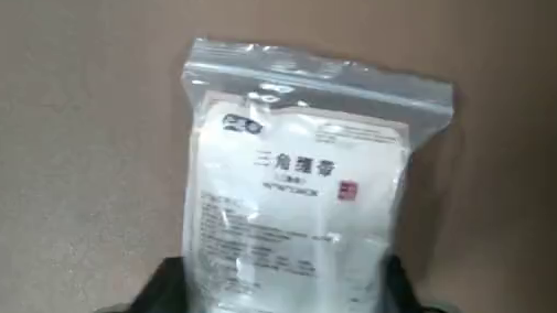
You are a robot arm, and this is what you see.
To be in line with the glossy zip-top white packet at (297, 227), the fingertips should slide 0.5 cm to the right.
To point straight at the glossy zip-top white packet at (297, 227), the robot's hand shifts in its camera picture up.
